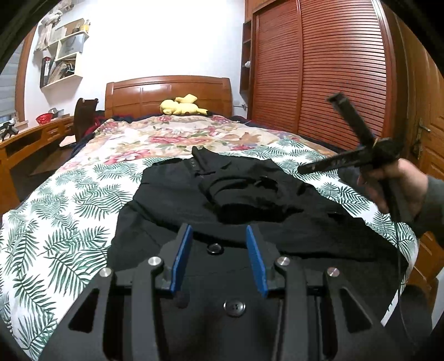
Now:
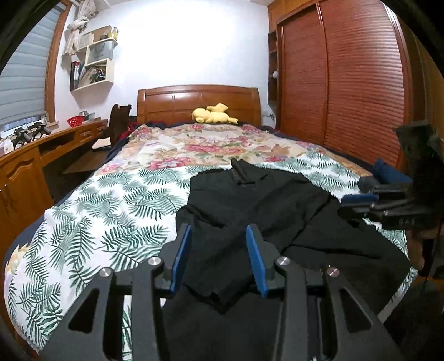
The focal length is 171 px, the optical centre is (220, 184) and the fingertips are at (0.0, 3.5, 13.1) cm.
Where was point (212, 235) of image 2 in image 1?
[158, 234]
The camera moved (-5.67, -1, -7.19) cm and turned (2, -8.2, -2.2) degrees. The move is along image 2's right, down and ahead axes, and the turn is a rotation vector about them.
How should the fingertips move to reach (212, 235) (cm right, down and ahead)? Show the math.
Match in image 1: (158, 234)
Lens distortion: too large to triangulate
Depth ≈ 32.1 cm
Right of the camera ≈ -1.5 cm
Down from the camera ≈ 9.8 cm
Offset = (right, down, depth) − fingertips = (-1.5, 9.8, 32.1) − (0.0, 3.5, 13.1) = (-1.5, 6.3, 19.0) cm
Between the fingers? no
